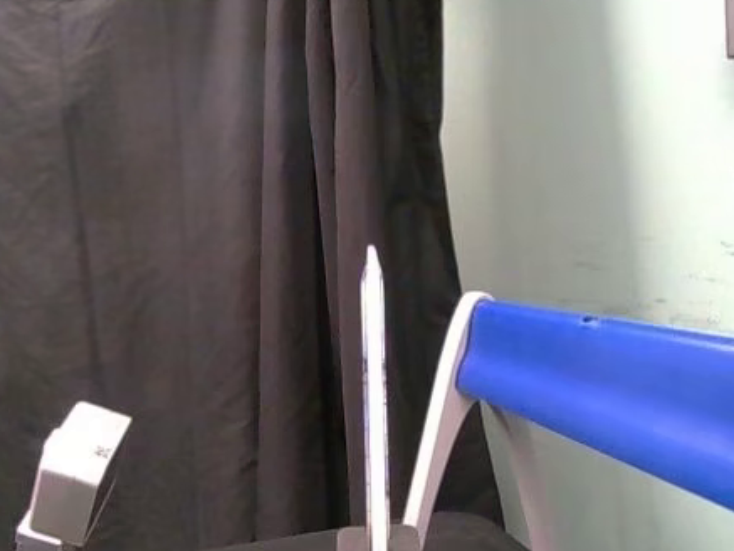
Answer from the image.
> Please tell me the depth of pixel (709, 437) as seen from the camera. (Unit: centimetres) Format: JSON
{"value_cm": 28.4}
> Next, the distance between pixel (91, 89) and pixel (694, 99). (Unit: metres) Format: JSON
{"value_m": 0.951}
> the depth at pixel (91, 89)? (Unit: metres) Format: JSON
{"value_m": 1.161}
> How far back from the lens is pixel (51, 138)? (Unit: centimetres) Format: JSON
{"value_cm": 116.7}
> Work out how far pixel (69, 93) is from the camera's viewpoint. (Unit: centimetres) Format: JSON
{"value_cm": 116.3}
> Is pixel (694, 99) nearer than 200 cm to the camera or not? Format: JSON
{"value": true}
